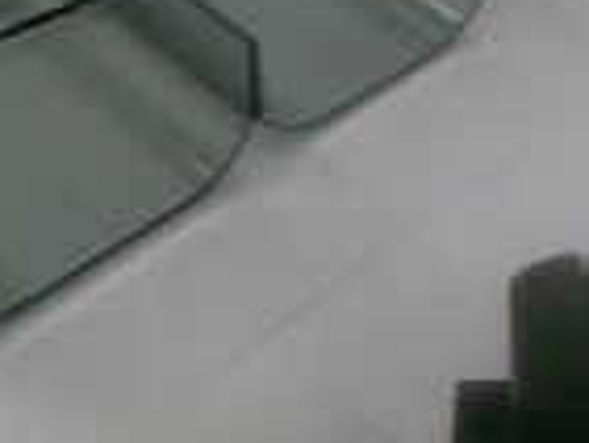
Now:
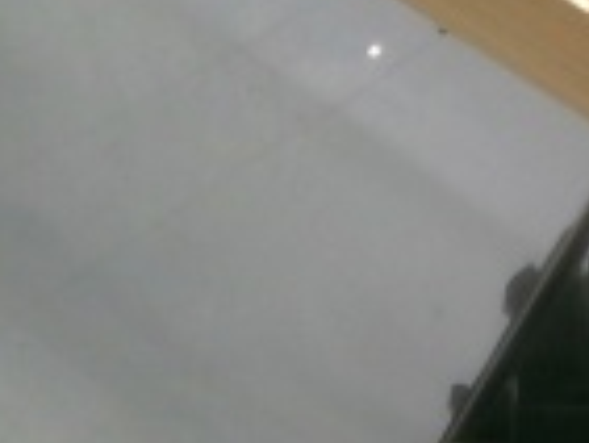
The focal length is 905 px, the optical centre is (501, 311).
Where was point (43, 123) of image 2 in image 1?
out of view
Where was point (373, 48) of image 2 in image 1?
out of view
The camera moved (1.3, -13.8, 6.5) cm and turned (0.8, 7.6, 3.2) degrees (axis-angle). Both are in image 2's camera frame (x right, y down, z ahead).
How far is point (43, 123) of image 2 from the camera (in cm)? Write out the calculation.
Same point in image 1: out of view, so can't triangulate
Depth: about 19.7 cm
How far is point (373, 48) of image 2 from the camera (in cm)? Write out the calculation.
Same point in image 1: out of view, so can't triangulate
Depth: about 24.0 cm
